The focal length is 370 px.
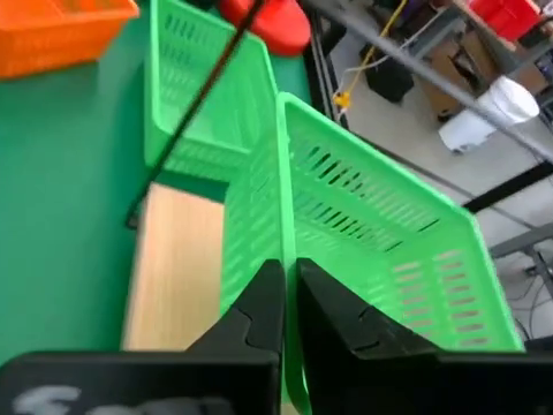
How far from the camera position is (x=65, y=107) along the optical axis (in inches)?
10.05

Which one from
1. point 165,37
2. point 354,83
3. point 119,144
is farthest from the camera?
point 354,83

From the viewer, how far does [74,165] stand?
9.38 inches

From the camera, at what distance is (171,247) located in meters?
0.197

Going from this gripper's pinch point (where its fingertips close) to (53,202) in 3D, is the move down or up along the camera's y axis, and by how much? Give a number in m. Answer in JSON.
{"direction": "up", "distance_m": 0.023}

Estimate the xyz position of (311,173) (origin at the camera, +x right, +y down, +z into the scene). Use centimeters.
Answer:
(1.7, -1.6, 18.4)

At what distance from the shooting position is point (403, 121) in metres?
2.797

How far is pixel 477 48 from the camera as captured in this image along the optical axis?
3.068m

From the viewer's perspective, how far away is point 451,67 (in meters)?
3.204

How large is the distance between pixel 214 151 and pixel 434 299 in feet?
0.530

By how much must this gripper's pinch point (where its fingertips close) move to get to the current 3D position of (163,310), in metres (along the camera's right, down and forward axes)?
(-0.057, 0.030, 0.067)

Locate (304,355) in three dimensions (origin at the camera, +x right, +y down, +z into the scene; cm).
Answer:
(0.6, 3.5, 8.8)

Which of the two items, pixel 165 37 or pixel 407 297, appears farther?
pixel 165 37

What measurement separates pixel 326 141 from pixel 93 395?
0.151 metres

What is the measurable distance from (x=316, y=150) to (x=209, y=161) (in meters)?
0.112

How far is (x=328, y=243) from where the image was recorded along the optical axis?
8.31 inches

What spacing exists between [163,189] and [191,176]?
84 mm

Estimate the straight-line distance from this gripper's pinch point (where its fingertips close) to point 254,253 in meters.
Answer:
0.021

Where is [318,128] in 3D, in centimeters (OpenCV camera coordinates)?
(1.8, -3.5, 16.7)

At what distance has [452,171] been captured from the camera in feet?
9.321

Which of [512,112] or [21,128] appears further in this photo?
[512,112]

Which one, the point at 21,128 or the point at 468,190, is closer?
the point at 21,128

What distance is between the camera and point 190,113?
0.165m

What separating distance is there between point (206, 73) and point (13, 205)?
22.4 cm

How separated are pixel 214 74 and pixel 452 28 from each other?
10.205 ft

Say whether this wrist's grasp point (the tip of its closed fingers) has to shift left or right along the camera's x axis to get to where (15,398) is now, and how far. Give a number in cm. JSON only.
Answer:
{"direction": "left", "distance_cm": 2.8}

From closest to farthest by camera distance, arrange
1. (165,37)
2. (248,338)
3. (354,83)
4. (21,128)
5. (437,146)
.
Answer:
(248,338)
(21,128)
(165,37)
(354,83)
(437,146)
